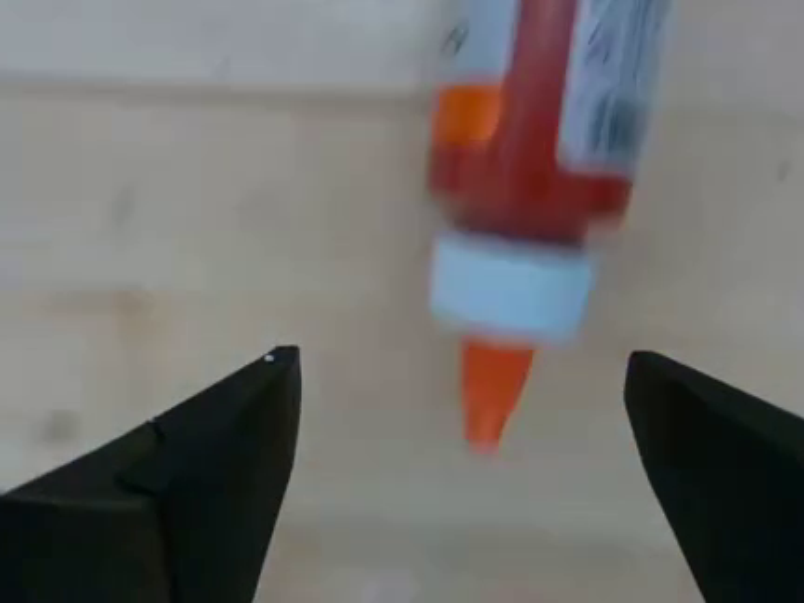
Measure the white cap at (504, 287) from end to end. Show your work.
Real size ≈ 2.3 cm
Edges: (432, 277), (587, 299)
Size in pixels = √((587 − 432)² + (299 − 277)²) = 157 px
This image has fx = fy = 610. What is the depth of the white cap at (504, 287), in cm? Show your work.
Depth = focal length × real size ÷ size in pixels = 610 × 2.3 ÷ 157 = 8.9 cm
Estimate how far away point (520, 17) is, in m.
0.078
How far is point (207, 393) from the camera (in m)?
0.085
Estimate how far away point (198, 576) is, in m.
0.067
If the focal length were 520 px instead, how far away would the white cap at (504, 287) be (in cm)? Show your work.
Depth = focal length × real size ÷ size in pixels = 520 × 2.3 ÷ 157 = 7.6 cm
